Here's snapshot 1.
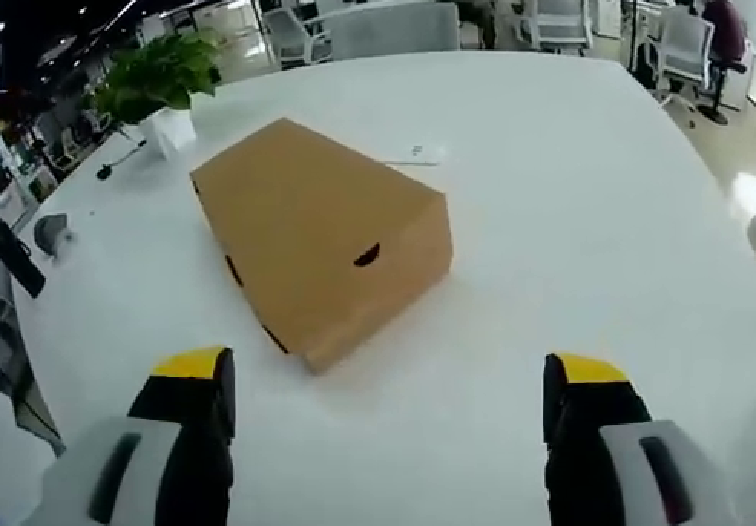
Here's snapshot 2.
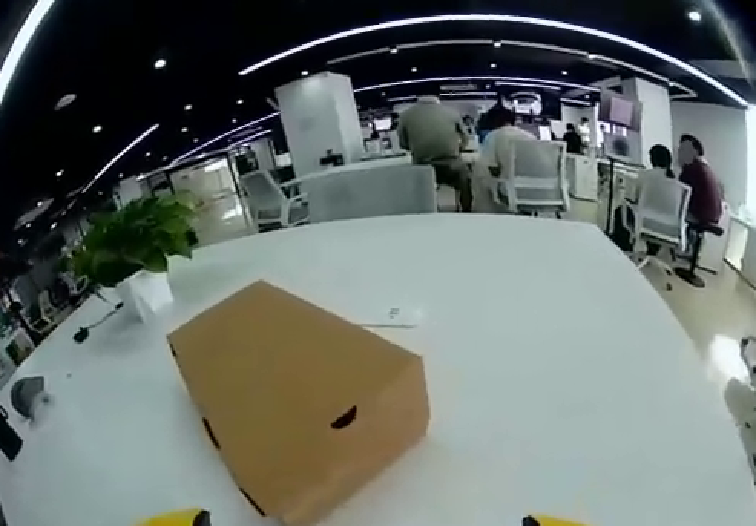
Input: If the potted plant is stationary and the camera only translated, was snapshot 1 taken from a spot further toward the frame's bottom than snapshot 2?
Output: yes
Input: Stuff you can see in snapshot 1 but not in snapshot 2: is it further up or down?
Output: down
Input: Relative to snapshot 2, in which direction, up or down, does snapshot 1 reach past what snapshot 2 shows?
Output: down
